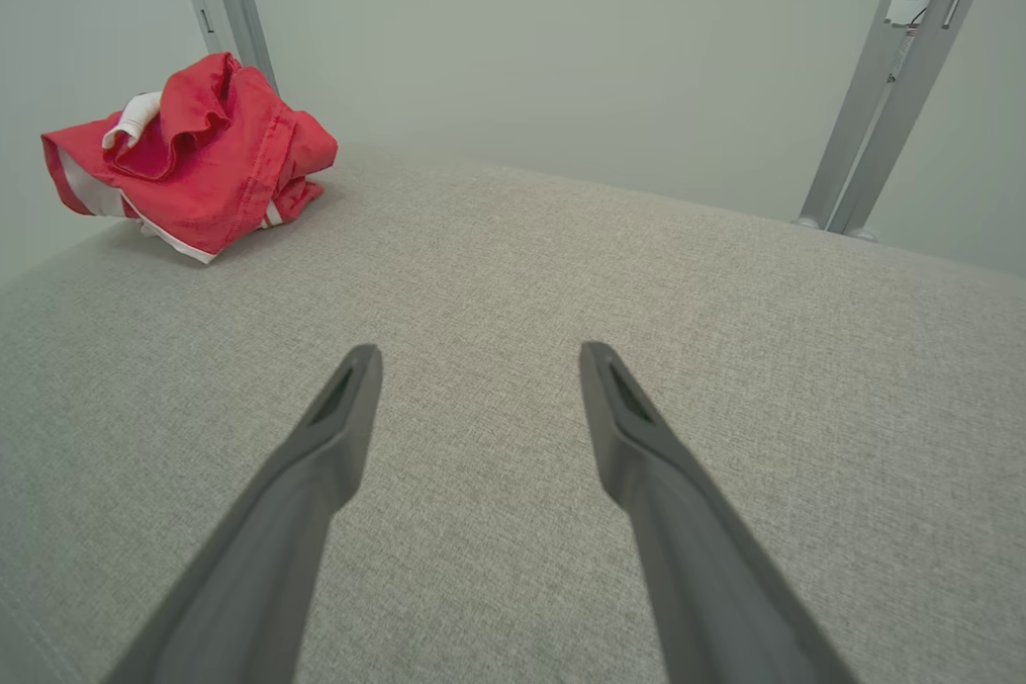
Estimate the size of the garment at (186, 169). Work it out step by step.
True size: about 19.6 cm
Edge pixels: (92, 214), (304, 113)
Apparent size = sqrt((304 - 92)^2 + (214 - 113)^2) = 235 px
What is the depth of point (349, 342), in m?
0.298
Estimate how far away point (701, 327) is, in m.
0.286
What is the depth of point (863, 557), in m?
0.186
